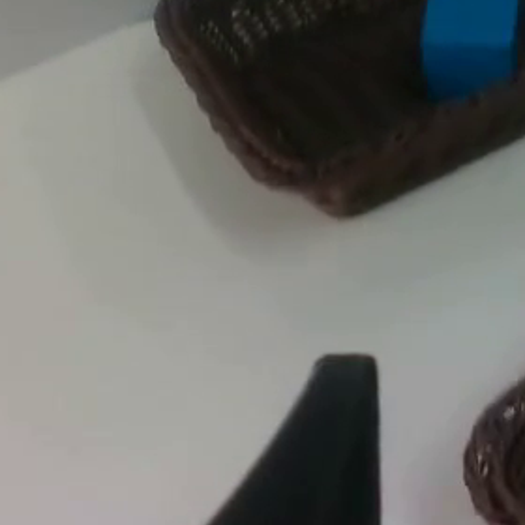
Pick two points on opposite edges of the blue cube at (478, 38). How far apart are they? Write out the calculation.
Physical size: about 4.9 cm
Edges: (422, 38), (514, 38)
Apparent size = 514 - 422 = 92 px
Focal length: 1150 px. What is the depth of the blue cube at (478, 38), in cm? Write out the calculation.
Depth = focal length * physical size / apparent size = 1150 * 4.9 / 92 = 61.2 cm
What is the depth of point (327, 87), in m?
0.672
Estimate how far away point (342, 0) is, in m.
0.710
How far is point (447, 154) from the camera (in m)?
0.611
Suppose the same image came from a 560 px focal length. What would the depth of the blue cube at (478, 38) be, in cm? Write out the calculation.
Depth = focal length * physical size / apparent size = 560 * 4.9 / 92 = 29.8 cm
